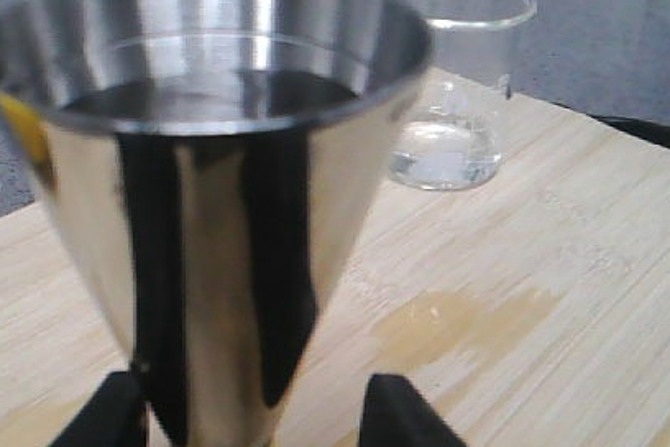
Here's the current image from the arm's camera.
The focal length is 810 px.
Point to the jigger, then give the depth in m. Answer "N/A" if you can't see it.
(209, 166), 0.065 meters
